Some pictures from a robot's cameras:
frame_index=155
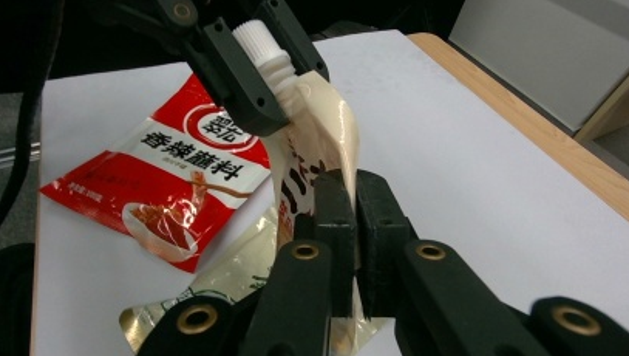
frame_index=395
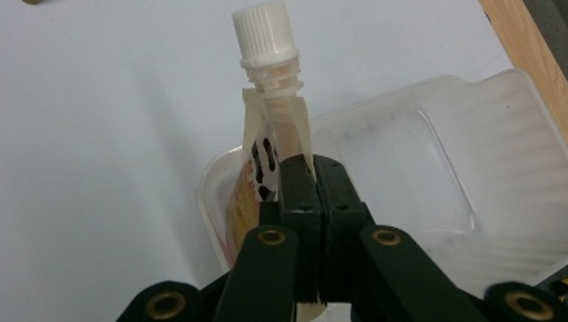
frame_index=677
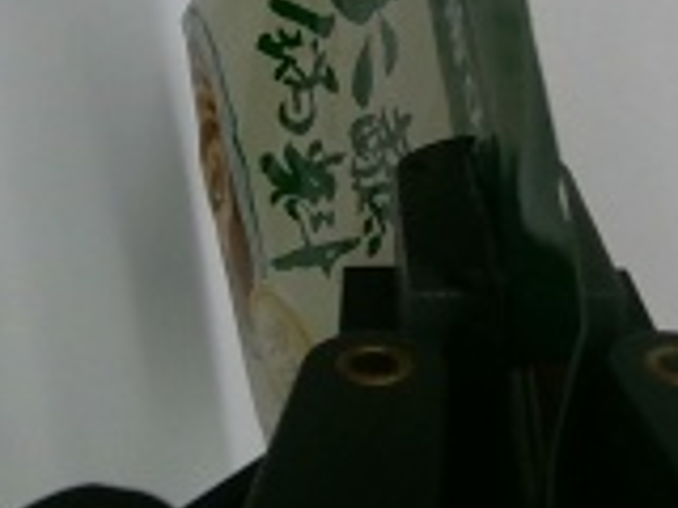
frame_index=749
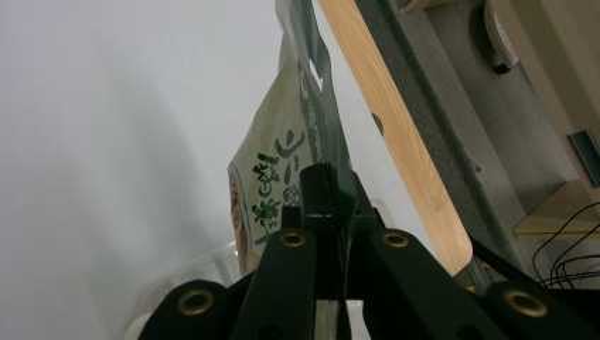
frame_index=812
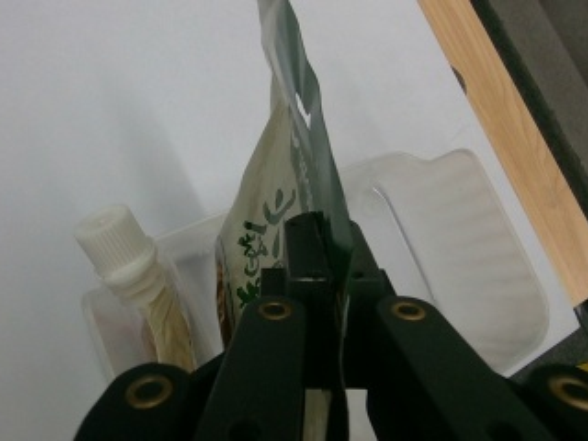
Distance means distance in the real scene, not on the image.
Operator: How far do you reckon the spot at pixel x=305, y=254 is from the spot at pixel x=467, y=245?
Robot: roughly 22.2 cm
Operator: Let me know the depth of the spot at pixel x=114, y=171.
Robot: roughly 27.4 cm
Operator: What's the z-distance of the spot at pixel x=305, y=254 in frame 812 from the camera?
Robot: roughly 9.0 cm
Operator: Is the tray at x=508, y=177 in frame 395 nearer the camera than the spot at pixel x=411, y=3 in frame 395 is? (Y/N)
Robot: Y
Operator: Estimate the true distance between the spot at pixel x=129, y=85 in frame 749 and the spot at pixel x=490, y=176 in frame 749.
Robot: roughly 152.9 cm
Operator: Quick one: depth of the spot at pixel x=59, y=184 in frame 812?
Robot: roughly 26.2 cm
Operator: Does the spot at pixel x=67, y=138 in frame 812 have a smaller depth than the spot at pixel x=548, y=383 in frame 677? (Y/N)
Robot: N
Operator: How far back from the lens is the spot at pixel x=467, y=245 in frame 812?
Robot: roughly 27.8 cm
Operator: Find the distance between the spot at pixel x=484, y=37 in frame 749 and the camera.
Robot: roughly 163.4 cm
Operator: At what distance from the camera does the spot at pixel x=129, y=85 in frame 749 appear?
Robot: roughly 31.1 cm
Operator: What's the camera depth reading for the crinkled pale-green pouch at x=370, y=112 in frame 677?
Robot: roughly 12.6 cm
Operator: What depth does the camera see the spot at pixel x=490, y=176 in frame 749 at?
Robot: roughly 141.1 cm
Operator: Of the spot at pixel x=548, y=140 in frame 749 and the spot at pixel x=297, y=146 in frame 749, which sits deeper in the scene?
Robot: the spot at pixel x=548, y=140 in frame 749
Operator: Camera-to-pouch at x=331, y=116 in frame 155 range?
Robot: roughly 9.2 cm
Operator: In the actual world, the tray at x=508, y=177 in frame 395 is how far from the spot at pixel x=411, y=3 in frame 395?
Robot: roughly 19.2 cm
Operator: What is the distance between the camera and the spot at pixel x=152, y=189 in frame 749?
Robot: roughly 29.8 cm
